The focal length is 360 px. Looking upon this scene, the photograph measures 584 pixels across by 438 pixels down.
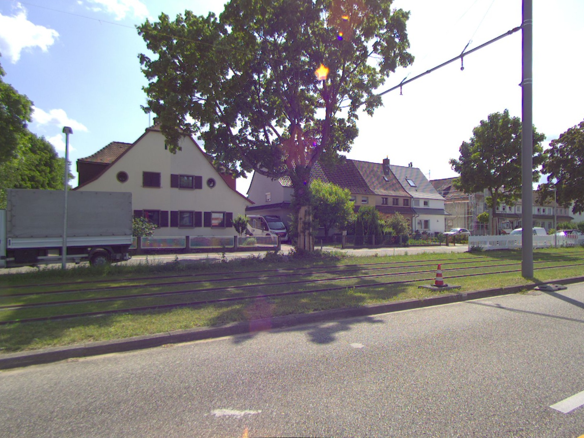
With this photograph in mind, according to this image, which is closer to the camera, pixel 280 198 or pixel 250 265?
pixel 250 265

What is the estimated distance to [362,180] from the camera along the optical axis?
4511 cm

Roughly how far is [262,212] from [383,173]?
19.7 metres

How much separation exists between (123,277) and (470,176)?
23.6 meters

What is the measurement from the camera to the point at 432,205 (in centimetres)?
4952

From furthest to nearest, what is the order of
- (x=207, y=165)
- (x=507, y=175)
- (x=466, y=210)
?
(x=466, y=210) → (x=207, y=165) → (x=507, y=175)

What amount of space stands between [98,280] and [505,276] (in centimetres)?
1174

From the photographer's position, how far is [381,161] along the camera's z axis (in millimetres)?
50898

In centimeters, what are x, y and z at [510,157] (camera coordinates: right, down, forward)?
(1490, -404, 2447)

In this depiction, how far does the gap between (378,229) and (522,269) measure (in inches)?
790

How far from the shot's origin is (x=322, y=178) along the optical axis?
41.6 m

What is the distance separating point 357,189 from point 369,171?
6.07m

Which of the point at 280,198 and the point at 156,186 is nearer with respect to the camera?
the point at 156,186

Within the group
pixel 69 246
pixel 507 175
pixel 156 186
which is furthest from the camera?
pixel 156 186

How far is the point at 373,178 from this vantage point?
46906 millimetres

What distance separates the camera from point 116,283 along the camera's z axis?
9820mm

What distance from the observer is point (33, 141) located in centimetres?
3731

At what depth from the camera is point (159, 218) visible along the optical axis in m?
27.4

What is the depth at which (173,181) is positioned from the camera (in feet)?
91.6

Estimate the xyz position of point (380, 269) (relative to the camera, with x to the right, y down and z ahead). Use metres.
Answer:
(3.16, 1.74, 12.73)

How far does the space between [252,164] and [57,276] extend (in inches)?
348

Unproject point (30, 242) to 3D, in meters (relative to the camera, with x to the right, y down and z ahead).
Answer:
(-8.70, 0.74, 12.03)

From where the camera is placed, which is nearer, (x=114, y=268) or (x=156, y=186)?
(x=114, y=268)
